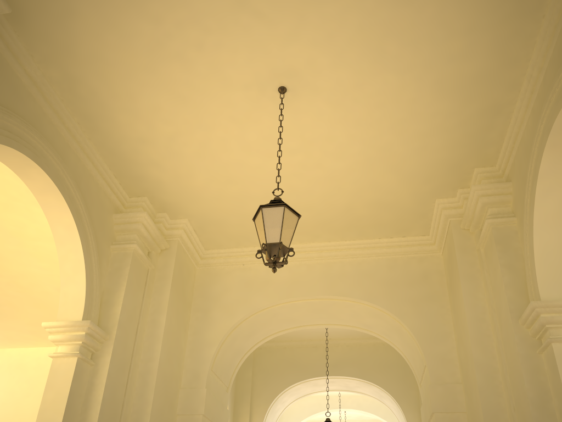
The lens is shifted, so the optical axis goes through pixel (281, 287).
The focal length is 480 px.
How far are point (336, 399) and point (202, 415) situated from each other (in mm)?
10257

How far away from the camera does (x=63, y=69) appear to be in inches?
222

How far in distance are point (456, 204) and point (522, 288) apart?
1.99m

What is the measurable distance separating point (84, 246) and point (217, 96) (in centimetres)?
264

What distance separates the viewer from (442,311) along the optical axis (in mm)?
7895

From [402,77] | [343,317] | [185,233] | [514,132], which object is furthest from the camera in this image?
[343,317]

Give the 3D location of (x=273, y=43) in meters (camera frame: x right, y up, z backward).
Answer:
(-0.09, 2.67, -5.27)

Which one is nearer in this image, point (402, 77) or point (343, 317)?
point (402, 77)

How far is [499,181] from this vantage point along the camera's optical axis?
6.81 m

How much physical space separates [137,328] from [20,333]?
7852mm

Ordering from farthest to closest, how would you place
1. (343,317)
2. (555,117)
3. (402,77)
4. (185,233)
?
1. (343,317)
2. (185,233)
3. (402,77)
4. (555,117)

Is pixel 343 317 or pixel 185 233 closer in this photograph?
pixel 185 233

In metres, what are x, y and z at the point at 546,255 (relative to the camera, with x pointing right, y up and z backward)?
(3.06, 0.37, -5.53)

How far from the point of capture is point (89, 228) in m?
6.64

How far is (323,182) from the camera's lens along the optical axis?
285 inches

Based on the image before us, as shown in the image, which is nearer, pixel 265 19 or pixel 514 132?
pixel 265 19

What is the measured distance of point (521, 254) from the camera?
20.4 feet

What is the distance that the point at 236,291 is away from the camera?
872 centimetres

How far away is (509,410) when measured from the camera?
5.98 m

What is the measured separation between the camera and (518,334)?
5719 millimetres

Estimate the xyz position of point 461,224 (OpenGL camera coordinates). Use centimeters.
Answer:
(277, 97, -738)

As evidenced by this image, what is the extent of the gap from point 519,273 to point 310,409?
12.2 metres

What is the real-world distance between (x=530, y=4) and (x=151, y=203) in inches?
224
